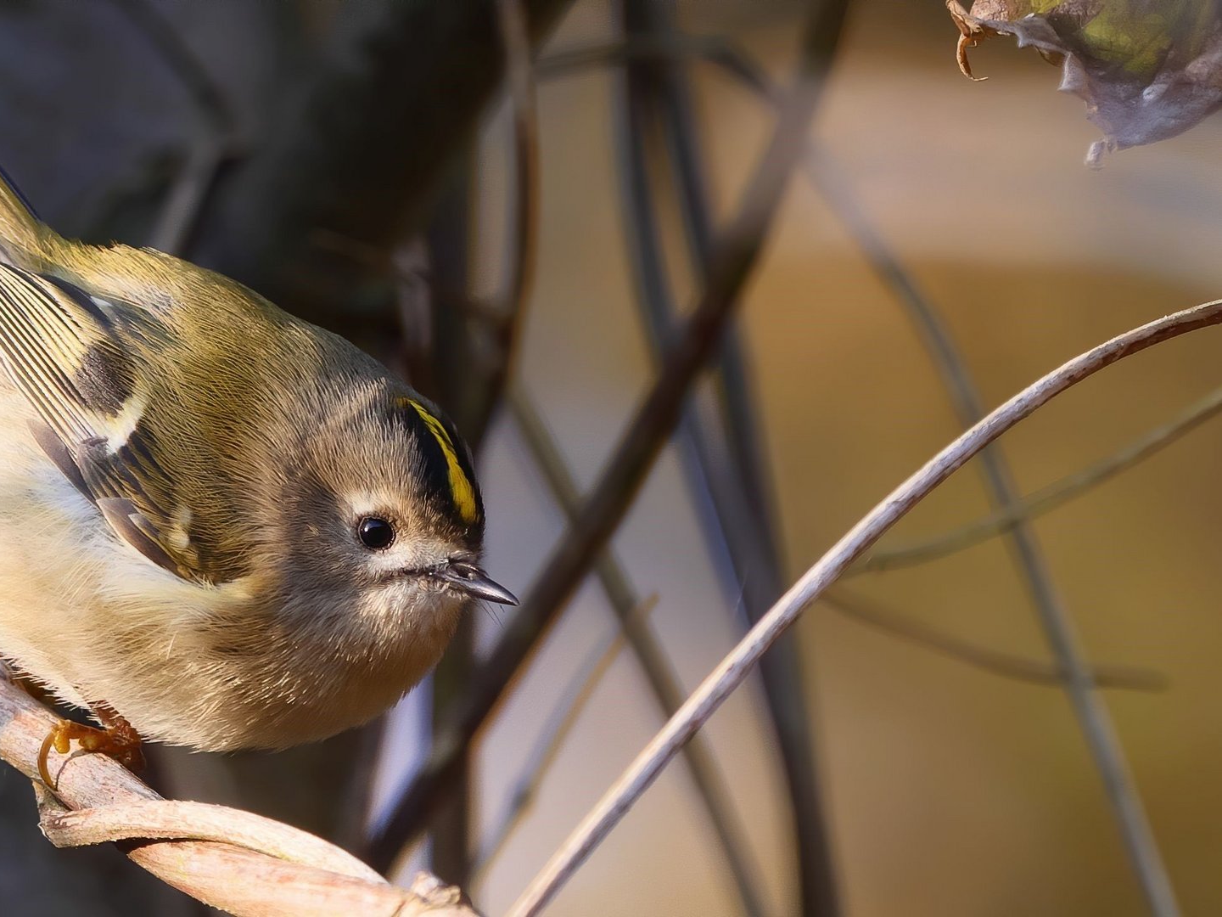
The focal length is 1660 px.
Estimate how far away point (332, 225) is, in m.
0.206
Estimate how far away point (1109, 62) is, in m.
0.114
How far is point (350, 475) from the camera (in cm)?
16.3
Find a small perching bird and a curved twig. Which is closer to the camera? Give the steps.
Small perching bird: pixel (165, 481), depth: about 15.8 cm
Curved twig: pixel (985, 652), depth: about 20.8 cm
Comparison: 15.8 < 20.8
Closer: small perching bird
